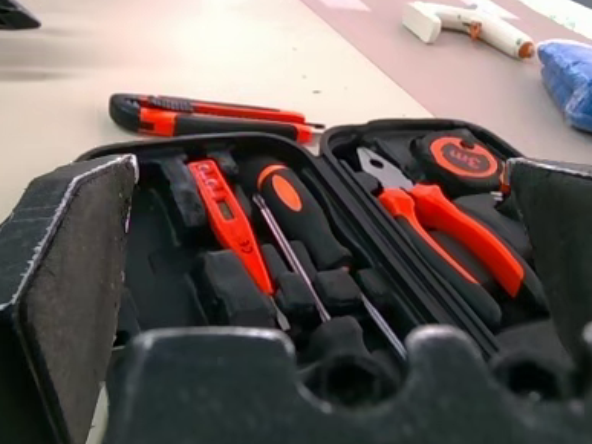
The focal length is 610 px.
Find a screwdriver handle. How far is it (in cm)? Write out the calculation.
Position in the image: (296, 207)
Edge pixels: (281, 226), (315, 199)
Apparent size = √((315 - 281)² + (226 - 199)²) = 43 px
Physical size ≈ 2.3 cm
Depth = focal length · physical size / apparent size = 610 · 2.3 / 43 = 32.6 cm
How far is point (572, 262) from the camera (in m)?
0.082
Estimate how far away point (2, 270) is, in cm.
6.1
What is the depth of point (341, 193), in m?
0.330
